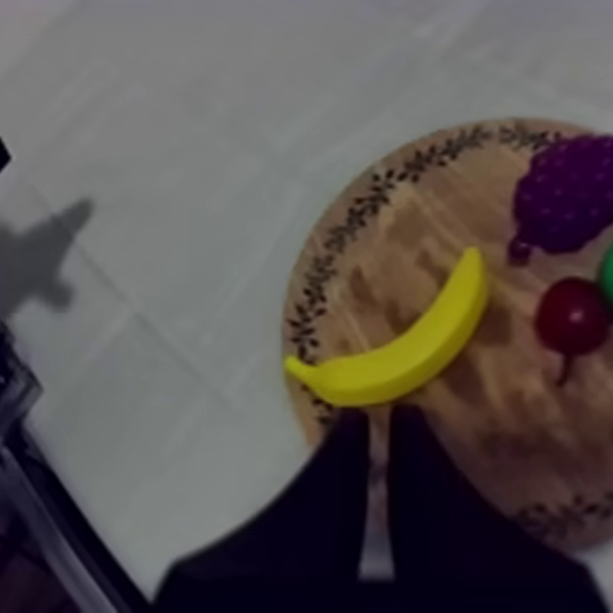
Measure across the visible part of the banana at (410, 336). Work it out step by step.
True size ~ 12.5 cm
Endpoints: (317, 394), (488, 289)
Apparent size = sqrt((488 - 317)**2 + (394 - 289)**2) = 201 px
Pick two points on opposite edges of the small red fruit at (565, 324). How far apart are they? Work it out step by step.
True size ~ 4.6 cm
Endpoints: (546, 344), (601, 290)
Apparent size = sqrt((601 - 546)**2 + (344 - 290)**2) = 77 px
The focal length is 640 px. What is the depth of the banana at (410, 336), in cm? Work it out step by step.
Depth = focal length * true size / apparent size = 640 * 12.5 / 201 = 39.8 cm
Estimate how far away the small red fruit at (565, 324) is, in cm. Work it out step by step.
Depth = focal length * true size / apparent size = 640 * 4.6 / 77 = 38.2 cm
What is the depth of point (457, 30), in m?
0.525
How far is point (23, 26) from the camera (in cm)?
69.2
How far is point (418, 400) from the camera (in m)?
0.405
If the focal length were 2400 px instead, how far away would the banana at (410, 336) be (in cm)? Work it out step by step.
Depth = focal length * true size / apparent size = 2400 * 12.5 / 201 = 149.3 cm
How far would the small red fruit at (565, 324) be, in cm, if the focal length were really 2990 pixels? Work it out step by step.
Depth = focal length * true size / apparent size = 2990 * 4.6 / 77 = 178.6 cm
